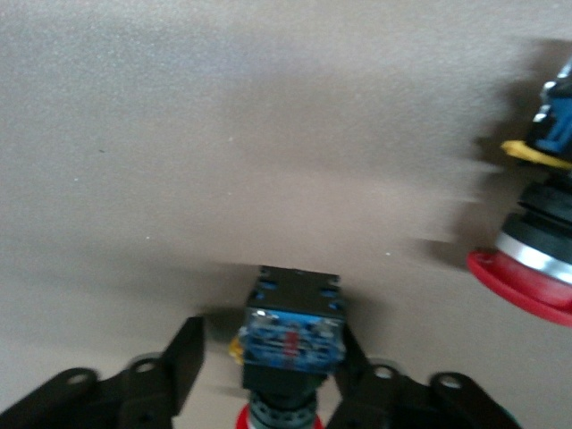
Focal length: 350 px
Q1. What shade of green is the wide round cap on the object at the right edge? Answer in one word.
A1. Red

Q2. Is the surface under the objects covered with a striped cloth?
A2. No, the surface is plain and greyish-beige.

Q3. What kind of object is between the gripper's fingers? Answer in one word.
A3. Button

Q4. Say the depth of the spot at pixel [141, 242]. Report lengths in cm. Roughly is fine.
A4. Roughly 14 cm.

